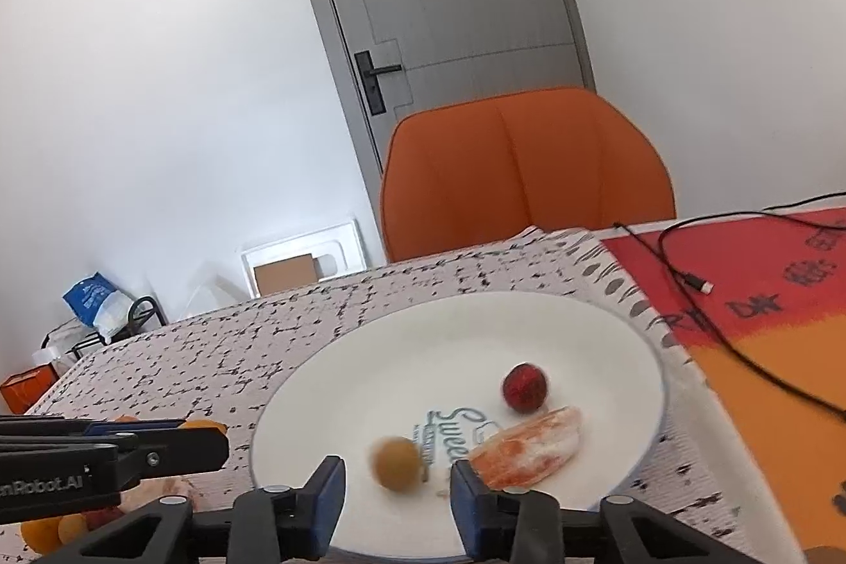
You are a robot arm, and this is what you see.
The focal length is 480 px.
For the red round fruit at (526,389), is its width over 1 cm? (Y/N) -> Y
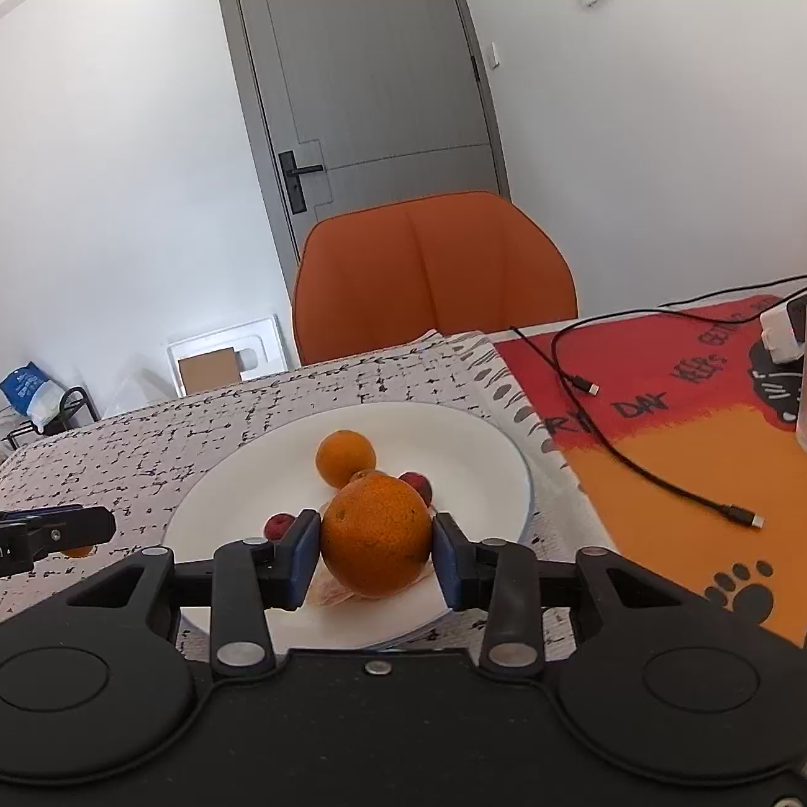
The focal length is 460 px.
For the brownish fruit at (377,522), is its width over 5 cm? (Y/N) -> N
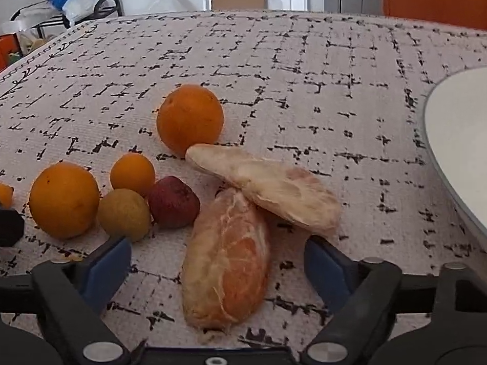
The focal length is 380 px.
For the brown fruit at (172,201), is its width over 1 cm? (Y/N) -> Y
